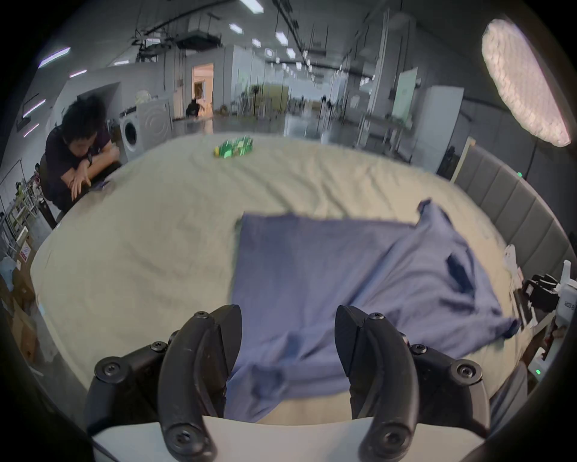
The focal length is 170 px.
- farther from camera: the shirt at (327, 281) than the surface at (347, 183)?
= nope
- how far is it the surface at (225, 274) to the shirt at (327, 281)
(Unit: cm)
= 14.7
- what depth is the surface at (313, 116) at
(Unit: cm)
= 550.3
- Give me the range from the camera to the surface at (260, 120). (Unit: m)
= 4.289
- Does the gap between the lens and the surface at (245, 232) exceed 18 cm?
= yep
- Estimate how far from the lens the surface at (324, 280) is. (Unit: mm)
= 237
